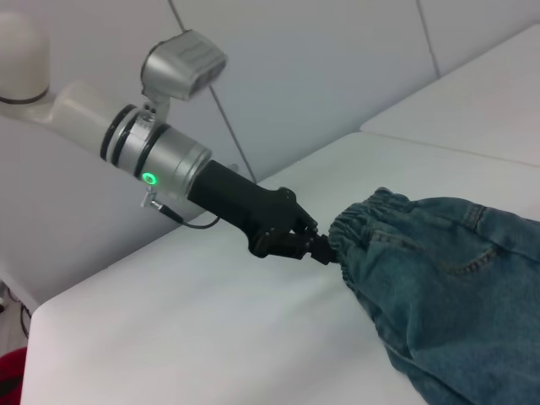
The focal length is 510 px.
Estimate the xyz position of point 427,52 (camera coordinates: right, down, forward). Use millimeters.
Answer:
(269, -268, 913)

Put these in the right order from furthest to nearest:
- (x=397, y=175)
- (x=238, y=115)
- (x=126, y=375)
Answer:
(x=238, y=115), (x=397, y=175), (x=126, y=375)

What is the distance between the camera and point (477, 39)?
0.942m

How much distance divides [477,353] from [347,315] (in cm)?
12.7

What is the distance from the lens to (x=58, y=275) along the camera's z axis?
818mm

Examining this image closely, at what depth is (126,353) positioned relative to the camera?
0.565 meters

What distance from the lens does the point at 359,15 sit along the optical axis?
2.770ft

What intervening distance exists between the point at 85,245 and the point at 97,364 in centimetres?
28.9

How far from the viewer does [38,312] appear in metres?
0.777

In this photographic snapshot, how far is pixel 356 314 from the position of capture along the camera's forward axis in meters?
0.457

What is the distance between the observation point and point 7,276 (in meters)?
0.791

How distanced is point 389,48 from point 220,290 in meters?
0.534

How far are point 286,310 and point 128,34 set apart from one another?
0.472m

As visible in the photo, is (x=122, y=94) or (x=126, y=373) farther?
(x=122, y=94)

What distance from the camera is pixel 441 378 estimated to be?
1.159ft

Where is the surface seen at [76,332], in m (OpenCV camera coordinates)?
(-0.256, 0.165, 0.664)

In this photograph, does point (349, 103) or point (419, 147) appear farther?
point (349, 103)

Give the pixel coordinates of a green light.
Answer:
(150, 178)
